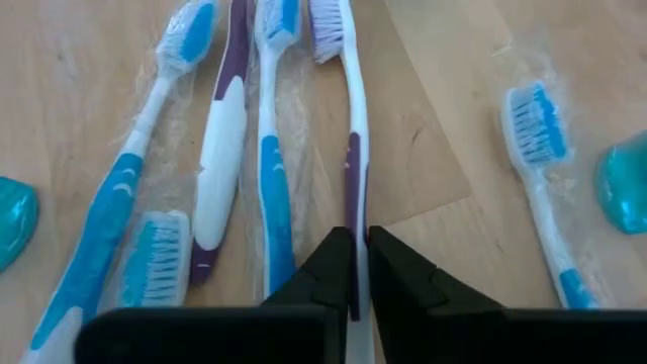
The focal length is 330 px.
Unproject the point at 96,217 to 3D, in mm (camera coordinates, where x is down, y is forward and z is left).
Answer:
(10, 91, 64)

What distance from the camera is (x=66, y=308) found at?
0.276 feet

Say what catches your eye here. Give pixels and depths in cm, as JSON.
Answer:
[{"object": "slim toothbrush", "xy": [351, 152], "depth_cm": 10.2}]

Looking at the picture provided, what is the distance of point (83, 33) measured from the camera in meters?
0.10

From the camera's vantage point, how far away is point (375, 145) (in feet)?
0.34

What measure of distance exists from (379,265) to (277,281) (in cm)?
2.8

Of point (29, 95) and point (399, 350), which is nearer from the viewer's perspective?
point (399, 350)

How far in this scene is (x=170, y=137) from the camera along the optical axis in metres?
0.10

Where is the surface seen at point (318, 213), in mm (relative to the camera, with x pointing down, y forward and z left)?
(9, 99, 2)

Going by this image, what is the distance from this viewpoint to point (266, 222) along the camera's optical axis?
0.09 metres

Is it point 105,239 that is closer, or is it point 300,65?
point 105,239

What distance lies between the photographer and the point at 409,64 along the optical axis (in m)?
0.11

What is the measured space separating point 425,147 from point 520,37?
0.06 m

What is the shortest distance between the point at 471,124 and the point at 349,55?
46 millimetres

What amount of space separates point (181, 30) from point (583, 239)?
14.5 centimetres

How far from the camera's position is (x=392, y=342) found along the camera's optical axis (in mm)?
77

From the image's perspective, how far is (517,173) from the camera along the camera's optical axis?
0.10 m
